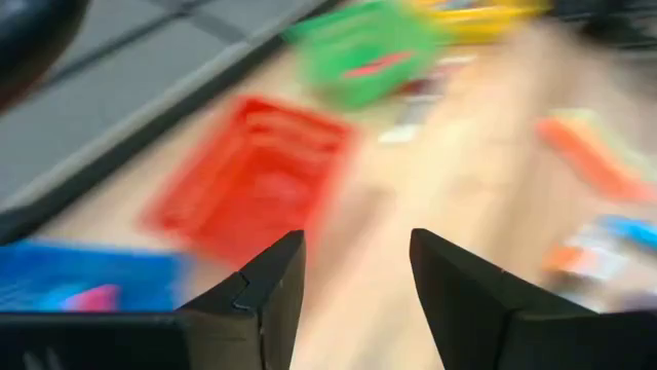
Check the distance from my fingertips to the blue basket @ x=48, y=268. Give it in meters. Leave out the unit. 0.23
